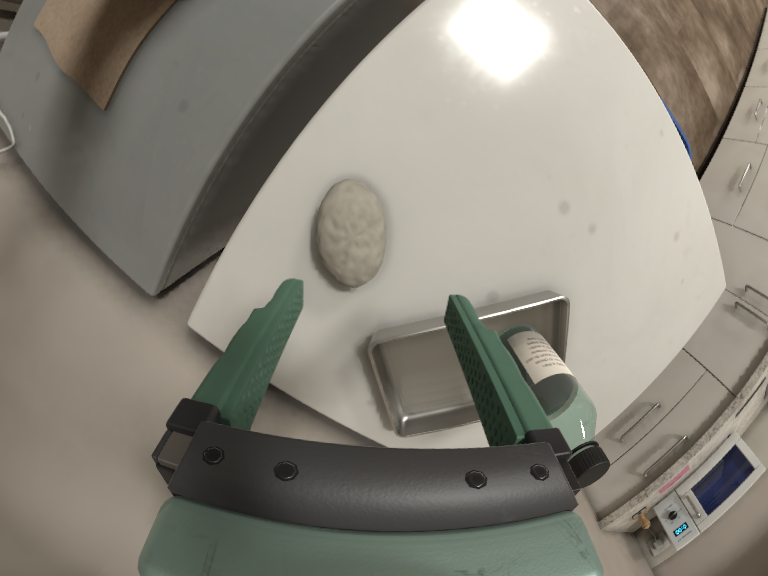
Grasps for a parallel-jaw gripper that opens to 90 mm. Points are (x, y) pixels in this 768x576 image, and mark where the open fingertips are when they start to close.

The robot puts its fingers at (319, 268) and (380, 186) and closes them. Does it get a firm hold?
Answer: Yes

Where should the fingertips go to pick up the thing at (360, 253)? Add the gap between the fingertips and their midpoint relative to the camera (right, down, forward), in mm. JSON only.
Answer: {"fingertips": [[305, 230], [397, 232]], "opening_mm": 77, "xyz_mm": [-27, -47, 255]}

